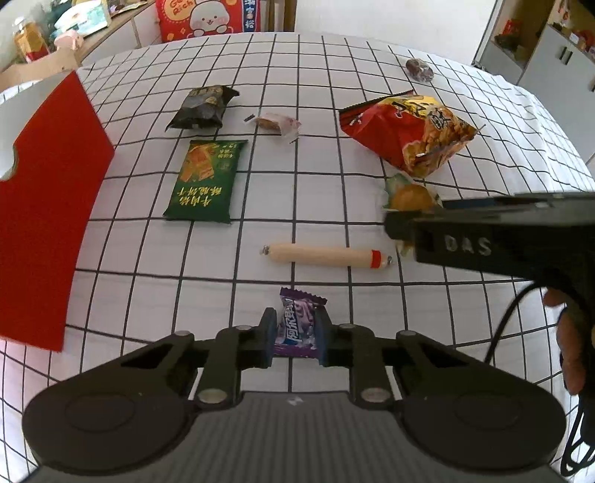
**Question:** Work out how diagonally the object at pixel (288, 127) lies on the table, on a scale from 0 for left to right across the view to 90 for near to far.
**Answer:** 30 degrees.

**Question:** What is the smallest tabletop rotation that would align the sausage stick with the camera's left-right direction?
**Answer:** 5 degrees.

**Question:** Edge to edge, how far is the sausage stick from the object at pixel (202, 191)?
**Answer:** 0.034 m.

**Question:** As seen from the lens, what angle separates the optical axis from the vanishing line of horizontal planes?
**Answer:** 63 degrees.

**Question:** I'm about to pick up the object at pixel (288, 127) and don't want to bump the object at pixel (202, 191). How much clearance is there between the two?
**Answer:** 0.028 m.

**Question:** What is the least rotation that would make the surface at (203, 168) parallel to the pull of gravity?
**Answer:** 87 degrees.

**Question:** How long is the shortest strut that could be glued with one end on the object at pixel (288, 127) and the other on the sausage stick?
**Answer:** 0.105 m.

